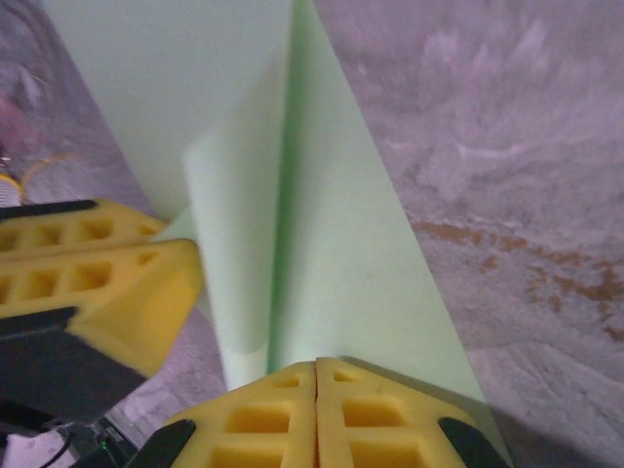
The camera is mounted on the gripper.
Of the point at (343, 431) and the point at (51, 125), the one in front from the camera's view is the point at (343, 431).
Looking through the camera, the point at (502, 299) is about 6.1 centimeters away.
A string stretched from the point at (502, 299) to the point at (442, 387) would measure 2.6 centimeters.
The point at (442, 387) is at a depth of 7.6 centimeters.
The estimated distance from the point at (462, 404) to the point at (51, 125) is 21.6 centimeters.
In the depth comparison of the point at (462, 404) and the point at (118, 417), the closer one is the point at (462, 404).
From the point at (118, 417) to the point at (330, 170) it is 43.7 centimeters.
